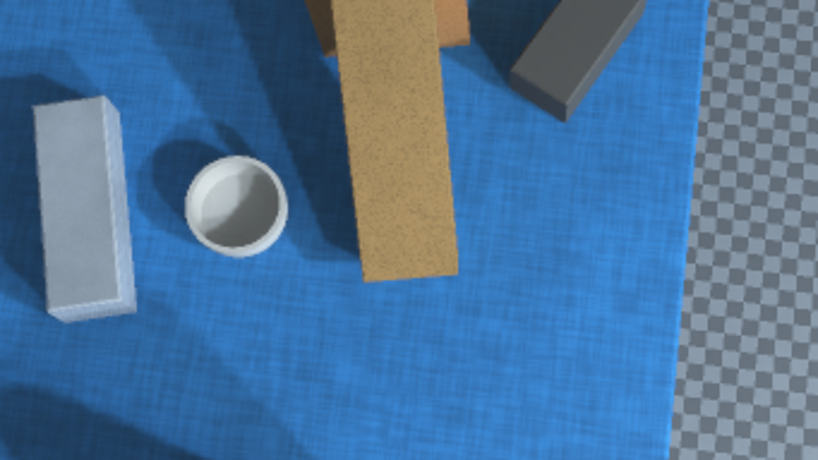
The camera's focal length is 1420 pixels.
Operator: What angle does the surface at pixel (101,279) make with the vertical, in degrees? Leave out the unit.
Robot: 90
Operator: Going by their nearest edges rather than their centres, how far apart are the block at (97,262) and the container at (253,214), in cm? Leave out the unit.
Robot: 3.0
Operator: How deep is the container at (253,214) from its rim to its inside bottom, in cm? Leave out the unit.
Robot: 1.4
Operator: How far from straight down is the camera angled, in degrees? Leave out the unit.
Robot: 15
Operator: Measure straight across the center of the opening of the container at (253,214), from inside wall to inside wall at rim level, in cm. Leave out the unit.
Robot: 4.0
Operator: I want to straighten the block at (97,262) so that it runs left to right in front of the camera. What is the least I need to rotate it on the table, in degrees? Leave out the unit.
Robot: 82
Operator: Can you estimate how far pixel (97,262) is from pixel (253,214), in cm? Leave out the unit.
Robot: 7.2
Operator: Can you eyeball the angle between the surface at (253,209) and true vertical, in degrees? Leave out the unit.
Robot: 90
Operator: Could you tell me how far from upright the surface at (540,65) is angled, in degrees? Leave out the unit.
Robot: 90
